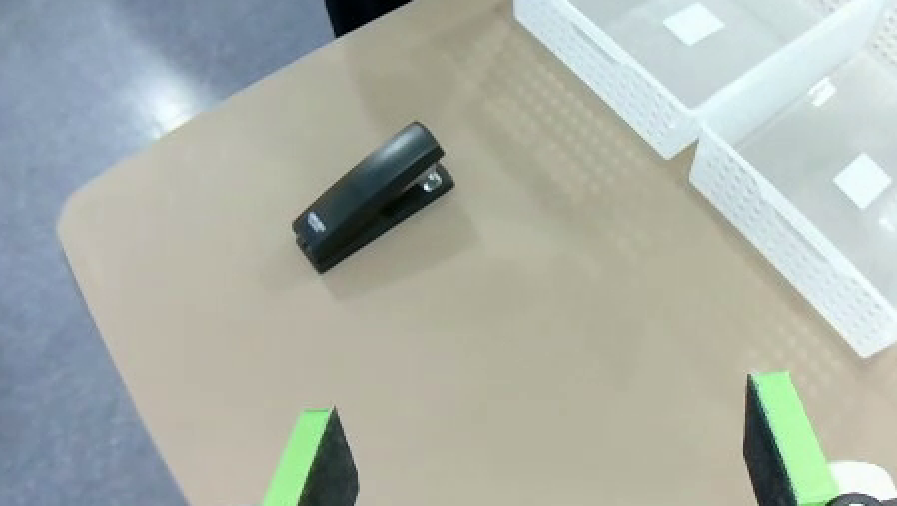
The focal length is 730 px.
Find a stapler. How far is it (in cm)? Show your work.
Position in the image: (372, 201)
Endpoints: (301, 252), (441, 148)
Size in pixels = sqrt((441 - 301)^2 + (252 - 148)^2) = 174 px
Actual size: about 11.6 cm
Depth = focal length * actual size / size in pixels = 730 * 11.6 / 174 = 48.7 cm
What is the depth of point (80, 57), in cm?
179.0
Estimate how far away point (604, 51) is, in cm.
53.0
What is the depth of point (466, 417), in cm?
44.7
